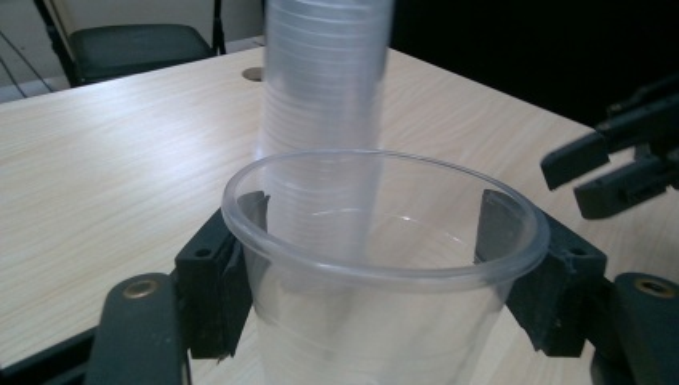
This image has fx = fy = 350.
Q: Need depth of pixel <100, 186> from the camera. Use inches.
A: 11.0 in.
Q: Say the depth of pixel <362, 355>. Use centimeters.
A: 6.6 cm.
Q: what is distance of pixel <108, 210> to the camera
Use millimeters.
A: 263 mm.
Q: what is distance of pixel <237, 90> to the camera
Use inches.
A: 16.9 in.
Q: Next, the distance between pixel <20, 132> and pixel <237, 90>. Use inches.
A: 8.4 in.
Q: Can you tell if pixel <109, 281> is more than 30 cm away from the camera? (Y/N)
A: N.
